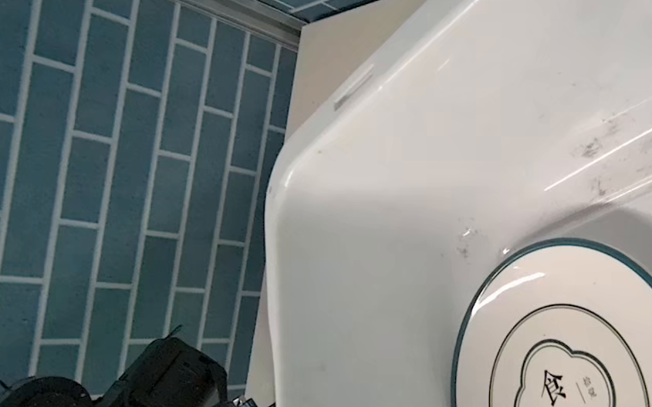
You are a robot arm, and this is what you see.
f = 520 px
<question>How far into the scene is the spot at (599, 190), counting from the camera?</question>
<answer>11.3 inches</answer>
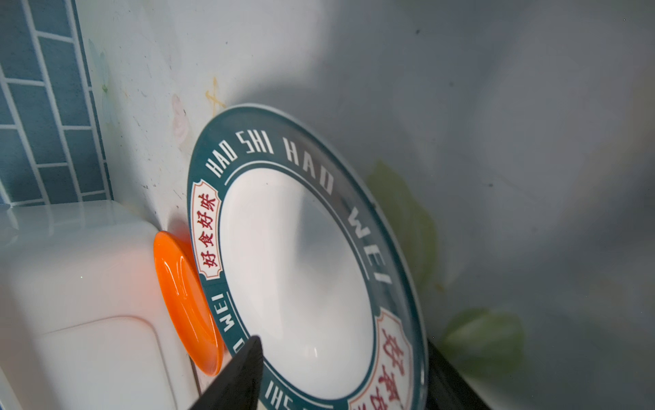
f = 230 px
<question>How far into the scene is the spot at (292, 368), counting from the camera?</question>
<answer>5.7 inches</answer>
